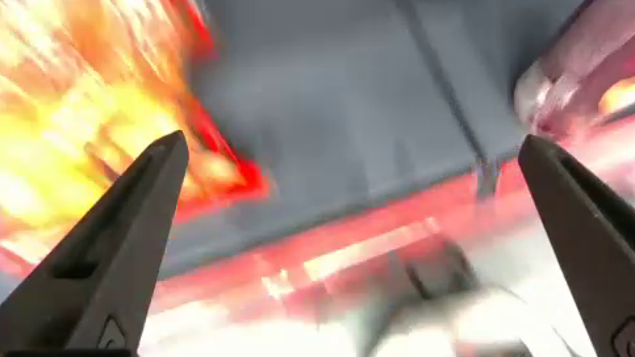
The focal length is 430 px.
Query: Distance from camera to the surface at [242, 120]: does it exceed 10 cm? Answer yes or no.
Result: Yes
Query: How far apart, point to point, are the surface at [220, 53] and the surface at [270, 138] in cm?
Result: 8.5
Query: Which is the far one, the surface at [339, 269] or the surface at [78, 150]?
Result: surface at [339, 269]
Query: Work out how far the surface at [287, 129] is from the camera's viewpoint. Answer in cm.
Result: 32.6
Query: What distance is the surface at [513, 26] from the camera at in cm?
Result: 35.0
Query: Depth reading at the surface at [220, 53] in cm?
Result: 34.4
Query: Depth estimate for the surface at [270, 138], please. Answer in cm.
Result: 32.3
